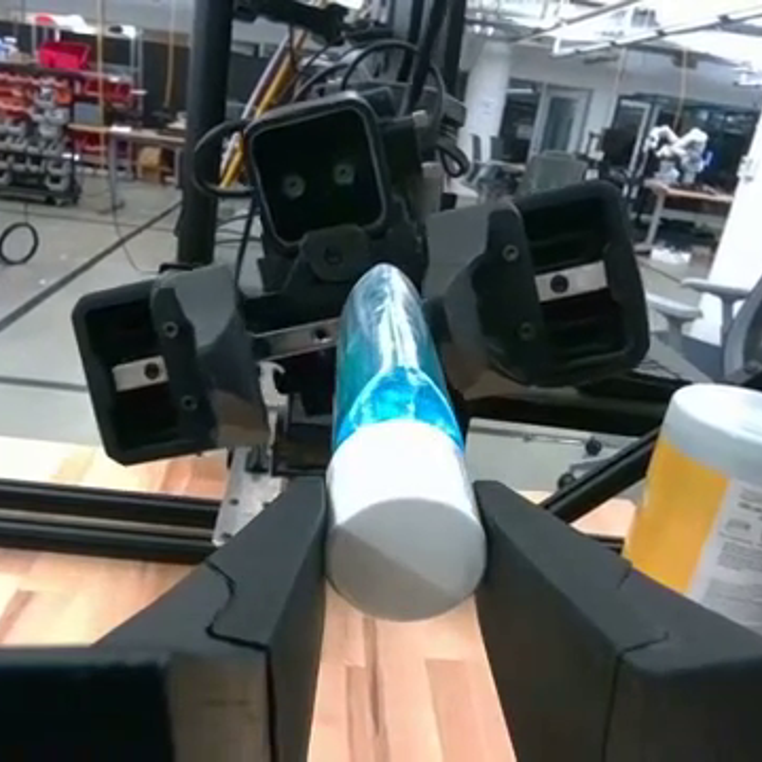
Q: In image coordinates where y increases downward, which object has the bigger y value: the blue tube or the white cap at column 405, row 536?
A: the white cap
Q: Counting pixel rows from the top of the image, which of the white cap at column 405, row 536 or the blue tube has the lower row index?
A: the blue tube
